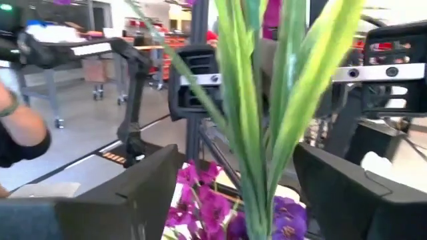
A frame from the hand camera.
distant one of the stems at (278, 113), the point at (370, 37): The point at (370, 37)
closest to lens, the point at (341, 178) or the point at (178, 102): The point at (341, 178)
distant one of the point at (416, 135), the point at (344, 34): The point at (416, 135)
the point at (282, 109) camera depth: 10.3 cm
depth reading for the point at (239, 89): 9.7 cm
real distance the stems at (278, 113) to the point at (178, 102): 10.1 cm
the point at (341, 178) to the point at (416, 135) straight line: 453.0 cm
